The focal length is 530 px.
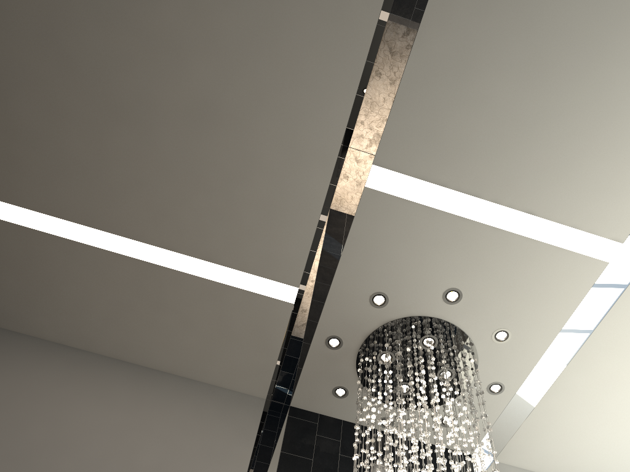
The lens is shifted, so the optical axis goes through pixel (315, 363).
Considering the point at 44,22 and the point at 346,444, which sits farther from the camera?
the point at 346,444

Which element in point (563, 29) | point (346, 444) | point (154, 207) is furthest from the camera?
point (346, 444)

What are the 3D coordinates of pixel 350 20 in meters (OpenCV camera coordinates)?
(0.26, -2.50, 3.86)

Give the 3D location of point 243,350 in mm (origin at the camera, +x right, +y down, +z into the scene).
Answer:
(-790, -148, 5895)

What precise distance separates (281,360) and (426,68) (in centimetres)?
317

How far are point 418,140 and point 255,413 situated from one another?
3.36 meters

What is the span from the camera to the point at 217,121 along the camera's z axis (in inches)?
173

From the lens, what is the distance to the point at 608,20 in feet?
12.2

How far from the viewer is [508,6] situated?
3.71m

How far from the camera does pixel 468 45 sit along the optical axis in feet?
12.7

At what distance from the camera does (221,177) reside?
15.4 feet

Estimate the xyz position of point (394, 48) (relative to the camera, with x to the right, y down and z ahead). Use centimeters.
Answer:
(59, -234, 394)

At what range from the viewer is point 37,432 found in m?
5.16

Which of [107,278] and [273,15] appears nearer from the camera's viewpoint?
[273,15]

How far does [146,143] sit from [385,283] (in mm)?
2490

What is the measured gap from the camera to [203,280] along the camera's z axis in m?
5.38

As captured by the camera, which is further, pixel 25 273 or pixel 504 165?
pixel 25 273

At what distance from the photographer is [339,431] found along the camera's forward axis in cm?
626

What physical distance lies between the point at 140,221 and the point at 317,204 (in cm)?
170

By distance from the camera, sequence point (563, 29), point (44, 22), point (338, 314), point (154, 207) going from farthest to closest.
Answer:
point (338, 314) → point (154, 207) → point (44, 22) → point (563, 29)

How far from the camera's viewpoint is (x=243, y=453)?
5.65 meters

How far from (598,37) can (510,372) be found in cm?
311

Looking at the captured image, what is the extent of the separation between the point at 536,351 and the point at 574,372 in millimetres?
512
